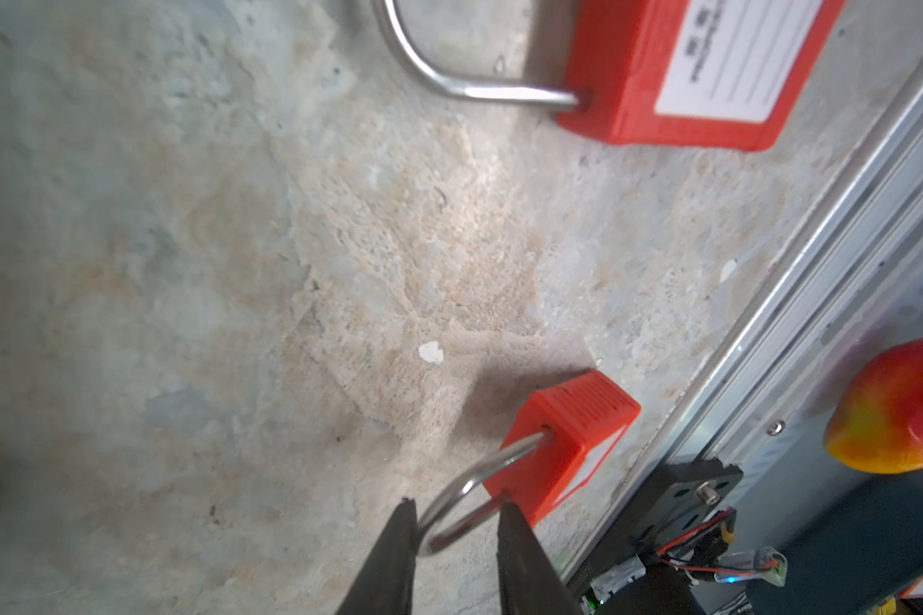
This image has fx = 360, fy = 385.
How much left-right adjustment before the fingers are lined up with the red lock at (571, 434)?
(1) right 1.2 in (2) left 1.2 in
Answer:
(1)
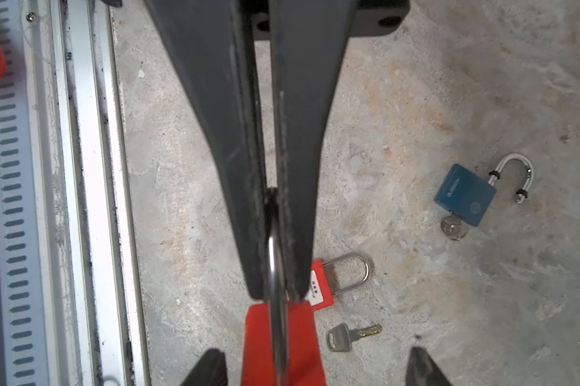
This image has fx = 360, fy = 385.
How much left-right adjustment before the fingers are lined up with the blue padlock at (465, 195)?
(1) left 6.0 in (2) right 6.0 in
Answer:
(2)
